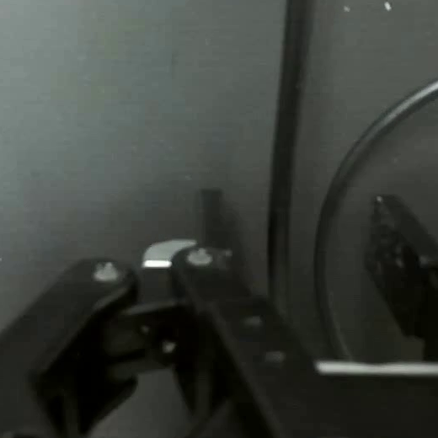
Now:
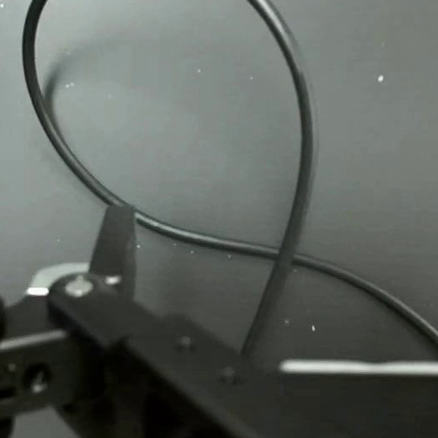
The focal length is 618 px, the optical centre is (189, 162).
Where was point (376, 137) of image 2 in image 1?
out of view
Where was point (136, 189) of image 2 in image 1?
out of view
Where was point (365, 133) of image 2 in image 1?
out of view
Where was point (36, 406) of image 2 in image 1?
on the gripper
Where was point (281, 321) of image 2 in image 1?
[339, 9]
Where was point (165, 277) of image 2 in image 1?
out of view
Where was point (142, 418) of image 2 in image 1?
on the gripper
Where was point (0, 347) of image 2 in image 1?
on the gripper
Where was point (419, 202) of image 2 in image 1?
out of view
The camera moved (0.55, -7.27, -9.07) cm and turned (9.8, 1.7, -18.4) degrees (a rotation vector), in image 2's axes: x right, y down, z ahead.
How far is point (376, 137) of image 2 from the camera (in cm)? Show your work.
In image 1: out of view, so can't triangulate
Estimated depth: about 29.3 cm
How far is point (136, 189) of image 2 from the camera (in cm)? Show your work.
In image 1: out of view, so can't triangulate
Estimated depth: about 28.2 cm
